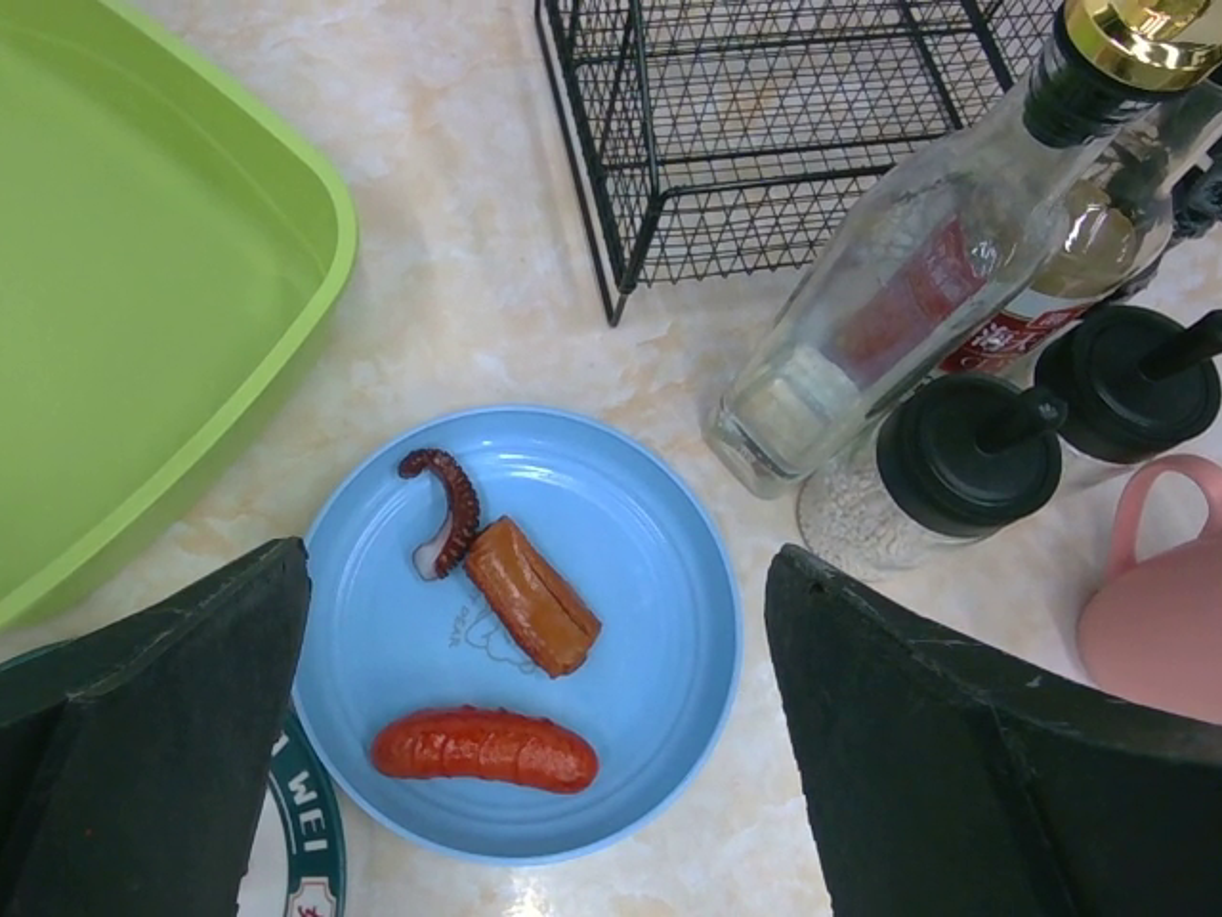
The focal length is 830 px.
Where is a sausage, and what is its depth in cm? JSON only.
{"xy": [501, 746], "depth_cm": 33.9}
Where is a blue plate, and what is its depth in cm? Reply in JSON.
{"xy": [405, 648], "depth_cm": 37.3}
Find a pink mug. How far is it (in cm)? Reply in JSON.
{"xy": [1203, 616], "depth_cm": 31.5}
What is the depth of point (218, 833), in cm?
10.8
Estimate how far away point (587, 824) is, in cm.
34.0
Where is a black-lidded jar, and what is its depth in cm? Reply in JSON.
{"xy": [946, 472], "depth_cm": 30.4}
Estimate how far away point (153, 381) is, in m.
0.41
